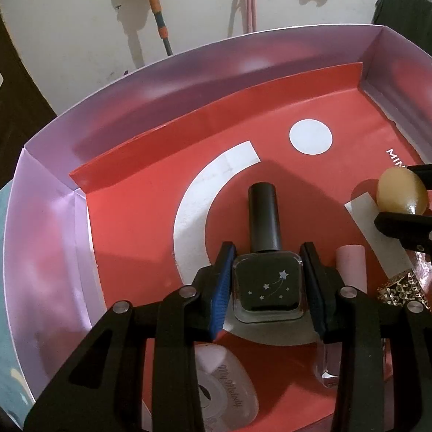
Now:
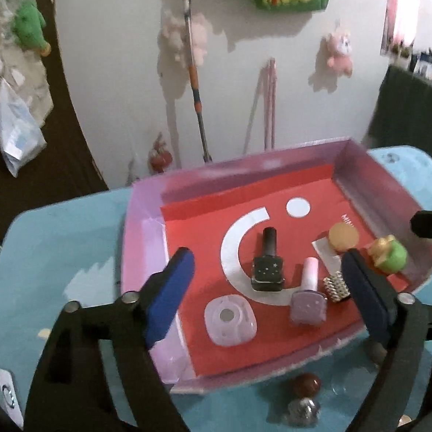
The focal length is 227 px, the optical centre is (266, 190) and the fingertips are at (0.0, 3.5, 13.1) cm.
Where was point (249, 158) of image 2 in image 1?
[213, 55]
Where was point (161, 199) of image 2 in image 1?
[75, 156]
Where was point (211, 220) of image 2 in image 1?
[156, 178]
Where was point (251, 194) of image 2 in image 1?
[223, 119]
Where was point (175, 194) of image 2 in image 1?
[97, 140]
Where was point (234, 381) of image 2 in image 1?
out of view
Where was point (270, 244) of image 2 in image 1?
[265, 219]
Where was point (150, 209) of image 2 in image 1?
[61, 177]
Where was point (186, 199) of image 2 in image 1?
[113, 147]
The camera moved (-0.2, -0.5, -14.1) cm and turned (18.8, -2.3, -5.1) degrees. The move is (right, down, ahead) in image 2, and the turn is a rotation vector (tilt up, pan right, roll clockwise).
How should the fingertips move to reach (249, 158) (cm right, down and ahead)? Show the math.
Match in image 1: (213, 55)
Lens distortion: too large to triangulate
Depth by eye ≈ 28.7 cm
Right of the camera = (x − centre x) × depth ÷ focal length = (249 − 266) × 28.7 ÷ 227 = -2.1 cm
Down from the camera = (y − centre y) × depth ÷ focal length = (158 − 190) × 28.7 ÷ 227 = -4.0 cm
Offset = (right, down, depth) − fingertips = (-2.1, -4.0, 28.7) − (0.0, 3.5, 13.1) = (-2.1, -7.5, 15.6) cm
Would the fingertips close on that exact spot? no
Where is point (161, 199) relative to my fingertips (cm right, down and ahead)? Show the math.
Match in image 1: (75, 156)
Lens distortion: too large to triangulate
Depth by eye ≈ 27.1 cm
Right of the camera ≈ -13.6 cm
Down from the camera ≈ 1.2 cm
Offset = (right, down, depth) − fingertips = (-13.6, 1.2, 27.1) − (0.0, 3.5, 13.1) = (-13.6, -2.3, 14.0) cm
Would the fingertips close on that exact spot? no
